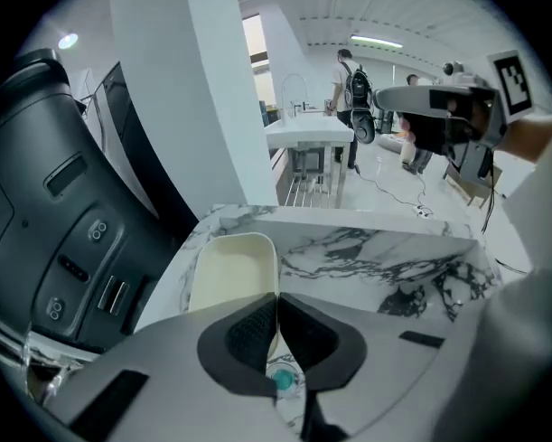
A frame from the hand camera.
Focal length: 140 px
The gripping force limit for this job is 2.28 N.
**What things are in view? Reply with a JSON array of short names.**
["cream dish", "marbled surface", "black gripper fingers", "handheld device with a black-and-white marker", "person with a backpack", "white table", "faucet", "large dark grey machine", "white pillar", "ceiling light", "cable on the floor"]

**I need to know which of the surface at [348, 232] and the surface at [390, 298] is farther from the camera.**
The surface at [390, 298]

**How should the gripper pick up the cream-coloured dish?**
Grip it gently by its raised rim and keep it level as it lifts.

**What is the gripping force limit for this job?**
2.28 N

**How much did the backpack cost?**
Can't tell from a photo.

